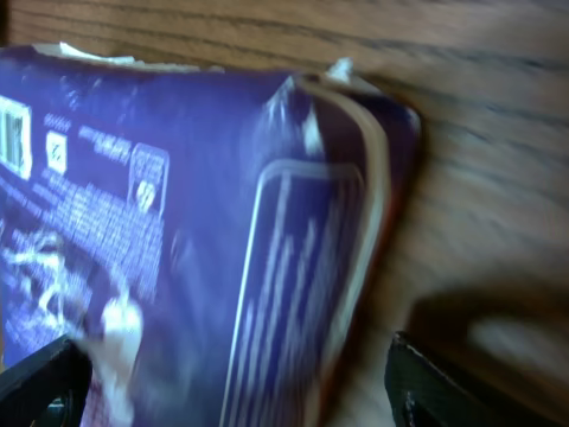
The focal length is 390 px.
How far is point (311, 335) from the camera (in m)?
0.073
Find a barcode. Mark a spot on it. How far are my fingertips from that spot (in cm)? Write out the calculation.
Where the fingertips would meet: pixel (235, 352), depth ≈ 9.5 cm
Barcode: pixel (8, 112), depth ≈ 10.7 cm
Ahead = object depth − fingertip depth = 10.7 − 9.5 = 1.2 cm
Right of the fingertips ≈ -6.3 cm
Down from the fingertips ≈ -6.3 cm
Total distance = √(ahead² + right² + down²) = √(1.2² + (-6.3)² + (-6.3)²) = 9.0 cm
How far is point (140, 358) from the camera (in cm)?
8.5
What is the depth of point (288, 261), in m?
0.066
